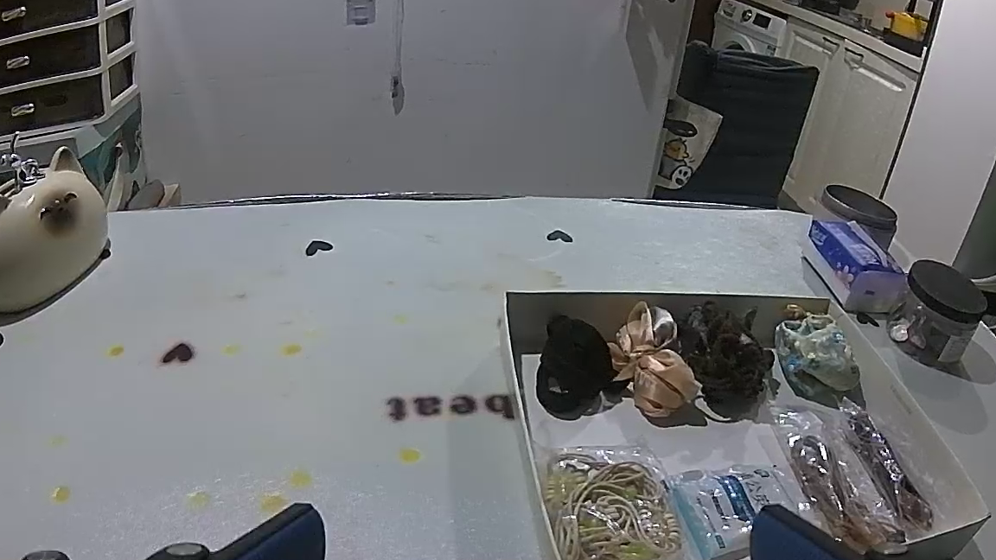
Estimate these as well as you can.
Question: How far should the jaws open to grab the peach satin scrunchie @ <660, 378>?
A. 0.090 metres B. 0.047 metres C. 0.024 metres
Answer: B

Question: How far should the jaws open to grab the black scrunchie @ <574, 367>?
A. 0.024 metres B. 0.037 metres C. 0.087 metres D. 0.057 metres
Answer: D

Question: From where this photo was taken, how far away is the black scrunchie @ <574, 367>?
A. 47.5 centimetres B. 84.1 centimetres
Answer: A

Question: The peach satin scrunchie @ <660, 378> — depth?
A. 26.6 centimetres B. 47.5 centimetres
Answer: B

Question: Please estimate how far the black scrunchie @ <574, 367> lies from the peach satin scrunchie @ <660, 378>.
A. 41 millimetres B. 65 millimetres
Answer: B

